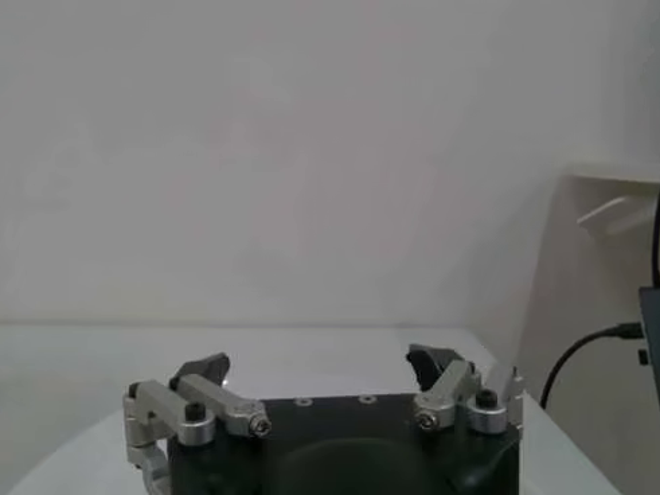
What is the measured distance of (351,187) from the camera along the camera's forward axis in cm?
54.6

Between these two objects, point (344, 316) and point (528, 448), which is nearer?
point (528, 448)

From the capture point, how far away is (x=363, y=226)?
56.0cm

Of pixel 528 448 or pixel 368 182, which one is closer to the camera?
pixel 528 448

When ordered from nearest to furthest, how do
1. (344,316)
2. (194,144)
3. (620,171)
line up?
(620,171), (194,144), (344,316)

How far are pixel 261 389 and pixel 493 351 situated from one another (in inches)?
13.32

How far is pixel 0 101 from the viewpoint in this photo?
0.499 metres

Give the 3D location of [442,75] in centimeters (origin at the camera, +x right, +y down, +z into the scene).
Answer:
(12.8, -19.5, 51.9)

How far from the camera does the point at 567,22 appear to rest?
0.511 metres

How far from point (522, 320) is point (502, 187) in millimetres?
181

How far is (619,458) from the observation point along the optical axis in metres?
0.606

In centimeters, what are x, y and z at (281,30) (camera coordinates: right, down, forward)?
(-5.5, -24.4, 49.7)

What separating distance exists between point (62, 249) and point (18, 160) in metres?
0.120

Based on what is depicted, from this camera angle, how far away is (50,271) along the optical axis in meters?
0.553

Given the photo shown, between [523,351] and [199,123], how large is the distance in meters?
0.512

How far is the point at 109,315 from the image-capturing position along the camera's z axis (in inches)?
22.55

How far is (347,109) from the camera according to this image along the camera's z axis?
52.3 centimetres

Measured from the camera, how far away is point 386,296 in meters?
0.585

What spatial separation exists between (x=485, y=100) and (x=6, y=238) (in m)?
0.619

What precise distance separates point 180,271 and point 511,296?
431mm

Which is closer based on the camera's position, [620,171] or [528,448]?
[528,448]

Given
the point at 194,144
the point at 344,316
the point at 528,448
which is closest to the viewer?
the point at 528,448

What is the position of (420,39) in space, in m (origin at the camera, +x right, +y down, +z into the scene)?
(0.100, -0.232, 0.507)
